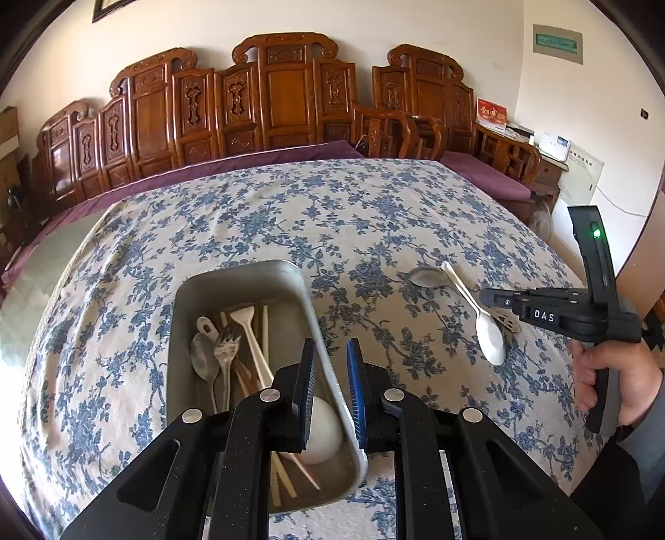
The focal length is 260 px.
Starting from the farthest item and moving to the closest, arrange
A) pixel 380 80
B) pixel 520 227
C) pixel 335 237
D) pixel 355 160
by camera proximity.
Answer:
pixel 380 80 > pixel 355 160 > pixel 520 227 > pixel 335 237

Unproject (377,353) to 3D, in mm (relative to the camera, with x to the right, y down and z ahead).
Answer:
(43, 67, 234)

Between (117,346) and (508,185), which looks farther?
(508,185)

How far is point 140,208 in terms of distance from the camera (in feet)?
1.435

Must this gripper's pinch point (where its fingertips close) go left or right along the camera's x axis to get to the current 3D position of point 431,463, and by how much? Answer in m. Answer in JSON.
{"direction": "right", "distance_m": 0.025}

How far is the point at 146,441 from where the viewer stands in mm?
148

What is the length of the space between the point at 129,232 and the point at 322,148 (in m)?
0.927

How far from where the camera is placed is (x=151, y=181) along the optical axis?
89.3 centimetres

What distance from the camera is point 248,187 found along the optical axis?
50.0 centimetres

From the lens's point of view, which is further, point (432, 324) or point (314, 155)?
point (314, 155)

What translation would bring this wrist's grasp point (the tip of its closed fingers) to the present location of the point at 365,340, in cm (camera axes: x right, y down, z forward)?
(3.2, 2.2, 11.3)

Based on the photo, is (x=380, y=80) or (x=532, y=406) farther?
(x=380, y=80)

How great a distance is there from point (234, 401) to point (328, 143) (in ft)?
4.039

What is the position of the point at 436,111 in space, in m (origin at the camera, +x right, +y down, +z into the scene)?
(0.606, -0.996, 1.156)

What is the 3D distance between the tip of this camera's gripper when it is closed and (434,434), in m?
0.078

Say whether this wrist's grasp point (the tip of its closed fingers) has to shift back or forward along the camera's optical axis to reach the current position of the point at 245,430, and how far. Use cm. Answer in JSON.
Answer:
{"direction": "back", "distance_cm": 7.0}

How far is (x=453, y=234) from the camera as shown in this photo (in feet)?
1.276

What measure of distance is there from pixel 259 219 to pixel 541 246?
552 millimetres

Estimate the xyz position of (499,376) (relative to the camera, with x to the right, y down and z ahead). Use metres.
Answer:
(0.172, 0.096, 0.209)

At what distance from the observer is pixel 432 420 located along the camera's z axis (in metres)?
0.065

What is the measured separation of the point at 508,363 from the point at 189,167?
1.302 meters

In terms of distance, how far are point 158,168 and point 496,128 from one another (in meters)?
2.054

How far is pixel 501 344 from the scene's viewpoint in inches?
8.85

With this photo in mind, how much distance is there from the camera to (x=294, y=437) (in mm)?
65

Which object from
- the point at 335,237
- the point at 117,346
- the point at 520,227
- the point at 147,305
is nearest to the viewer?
the point at 117,346

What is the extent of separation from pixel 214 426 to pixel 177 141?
1354mm

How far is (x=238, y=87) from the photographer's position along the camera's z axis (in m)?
0.899
